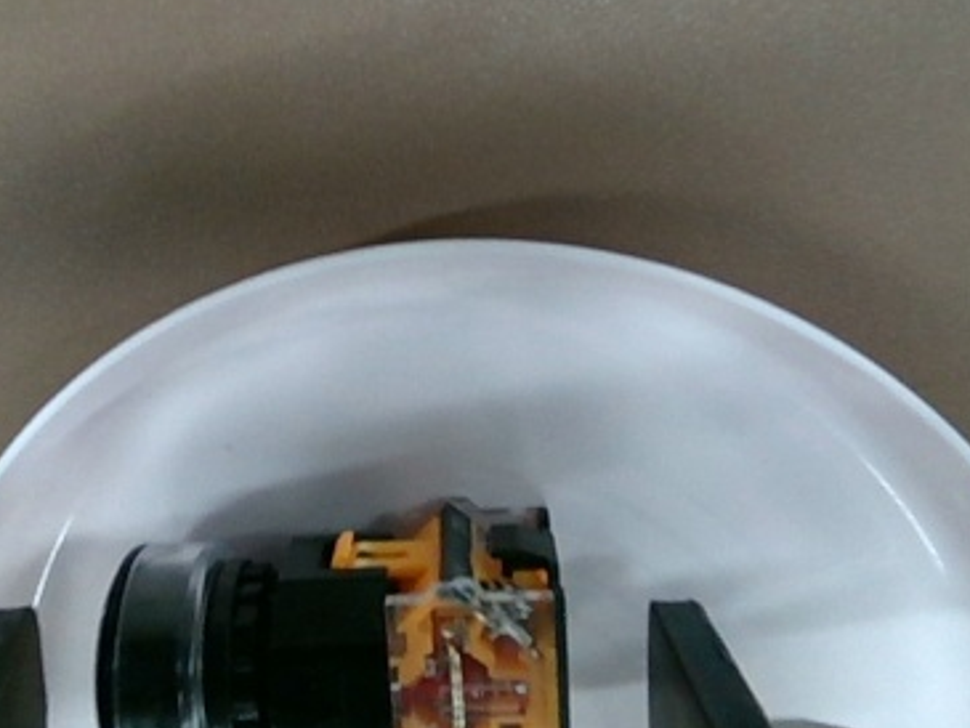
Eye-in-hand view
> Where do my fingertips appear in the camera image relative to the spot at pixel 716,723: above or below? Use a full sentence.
In the camera image, the fingertips are above the spot at pixel 716,723.
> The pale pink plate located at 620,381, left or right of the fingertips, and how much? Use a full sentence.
Measured left/right from the fingertips, the pale pink plate located at 620,381 sits 0.042 m to the right.
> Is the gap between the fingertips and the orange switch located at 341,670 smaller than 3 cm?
yep
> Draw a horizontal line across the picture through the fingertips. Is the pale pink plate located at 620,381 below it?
Nope.
